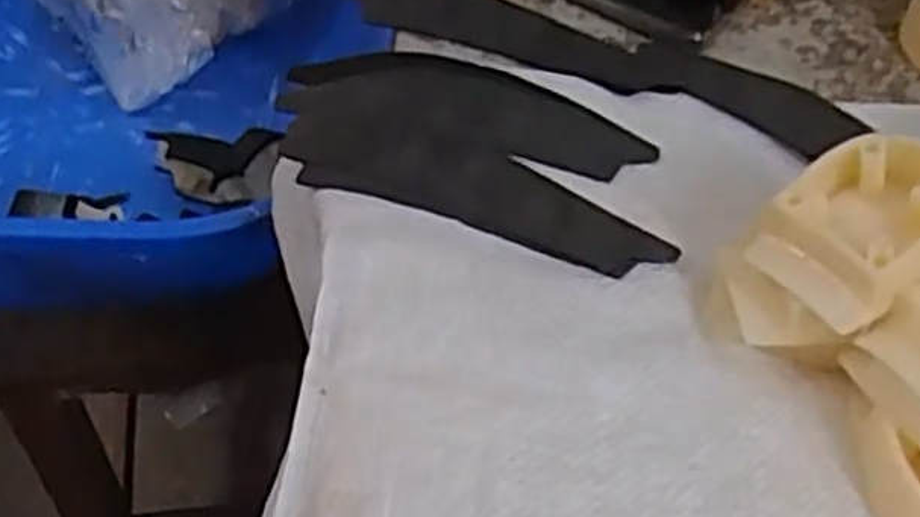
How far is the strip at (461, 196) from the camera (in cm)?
39.4
